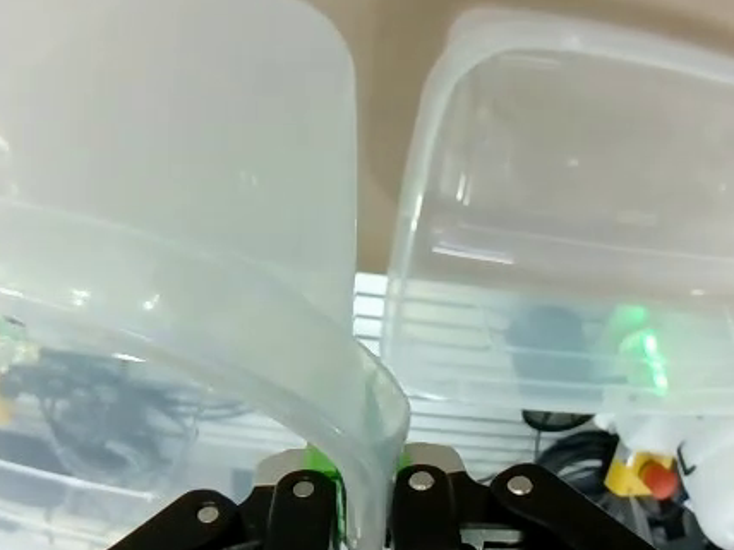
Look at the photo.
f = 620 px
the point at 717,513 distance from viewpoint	46.8 centimeters
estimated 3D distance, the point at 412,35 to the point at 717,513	47.2 centimeters
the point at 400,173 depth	35.9 centimeters
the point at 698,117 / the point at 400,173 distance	18.5 centimeters
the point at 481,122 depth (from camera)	33.8 centimeters
